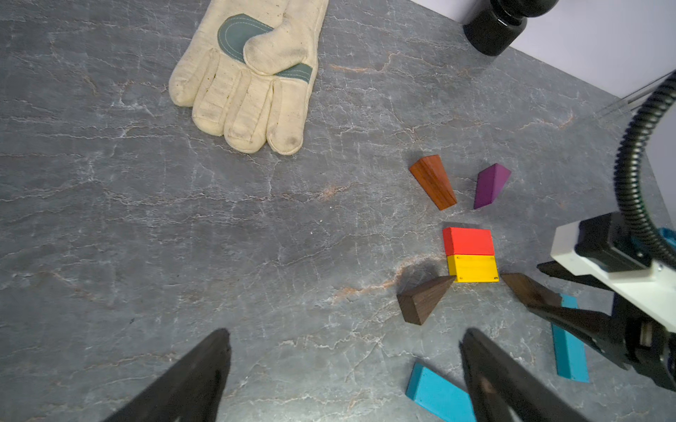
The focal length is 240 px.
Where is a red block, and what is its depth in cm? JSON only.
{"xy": [463, 241], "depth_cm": 28.0}
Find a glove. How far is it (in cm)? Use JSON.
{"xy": [247, 101], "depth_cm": 24.9}
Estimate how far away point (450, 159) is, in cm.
33.0
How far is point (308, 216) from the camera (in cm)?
24.8
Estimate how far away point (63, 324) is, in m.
0.172
